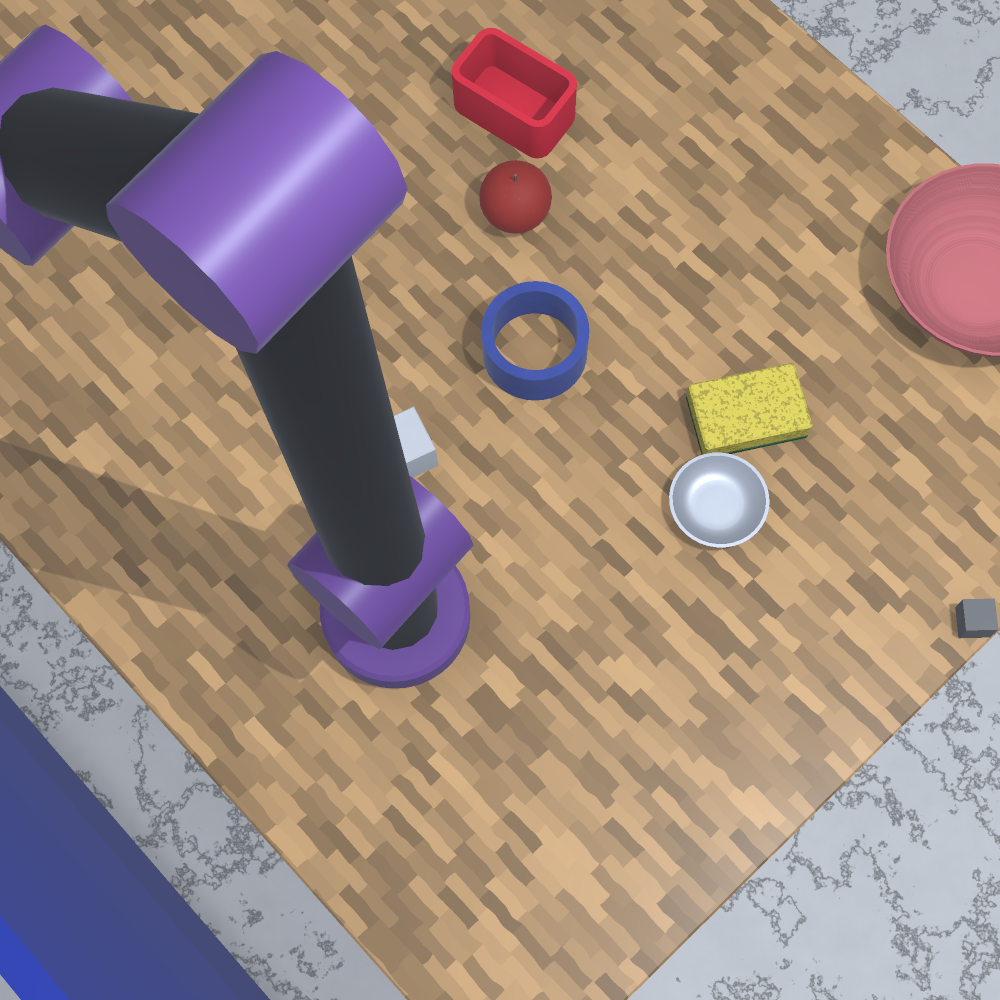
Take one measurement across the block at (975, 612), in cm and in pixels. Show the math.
Real span ≈ 3.2 cm
Endpoints: (975, 599), (977, 637)
Span in pixels = √((977 - 975)² + (637 - 599)²) = 38 px
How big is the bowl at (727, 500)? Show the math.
Real span ≈ 8.6 cm
Endpoints: (669, 500), (768, 500)
Span in pixels = 768 - 669 = 99 px
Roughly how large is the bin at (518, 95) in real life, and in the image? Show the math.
Real span ≈ 12.1 cm
Endpoints: (458, 58), (569, 126)
Span in pixels = √((569 - 458)² + (126 - 58)²) = 130 px
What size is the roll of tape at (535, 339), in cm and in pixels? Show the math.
Real span ≈ 10.6 cm
Endpoints: (535, 281), (535, 400)
Span in pixels = 400 - 281 = 119 px
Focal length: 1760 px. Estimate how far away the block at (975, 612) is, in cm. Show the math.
Distance = focal length · real span / span in pixels = 1760 · 3.2 / 38 = 148.2 cm
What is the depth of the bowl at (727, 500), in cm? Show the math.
Distance = focal length · real span / span in pixels = 1760 · 8.6 / 99 = 152.9 cm
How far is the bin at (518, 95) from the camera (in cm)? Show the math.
Distance = focal length · real span / span in pixels = 1760 · 12.1 / 130 = 163.8 cm
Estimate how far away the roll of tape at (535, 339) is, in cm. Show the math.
Distance = focal length · real span / span in pixels = 1760 · 10.6 / 119 = 156.8 cm
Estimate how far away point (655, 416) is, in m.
1.575
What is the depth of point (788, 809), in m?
1.463
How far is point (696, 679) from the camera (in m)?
1.499
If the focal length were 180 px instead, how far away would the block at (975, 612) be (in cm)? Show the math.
Distance = focal length · real span / span in pixels = 180 · 3.2 / 38 = 15.2 cm
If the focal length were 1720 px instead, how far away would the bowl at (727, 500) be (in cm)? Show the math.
Distance = focal length · real span / span in pixels = 1720 · 8.6 / 99 = 149.4 cm
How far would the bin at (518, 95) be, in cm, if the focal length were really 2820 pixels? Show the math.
Distance = focal length · real span / span in pixels = 2820 · 12.1 / 130 = 262.5 cm
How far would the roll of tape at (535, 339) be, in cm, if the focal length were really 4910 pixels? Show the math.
Distance = focal length · real span / span in pixels = 4910 · 10.6 / 119 = 437.4 cm
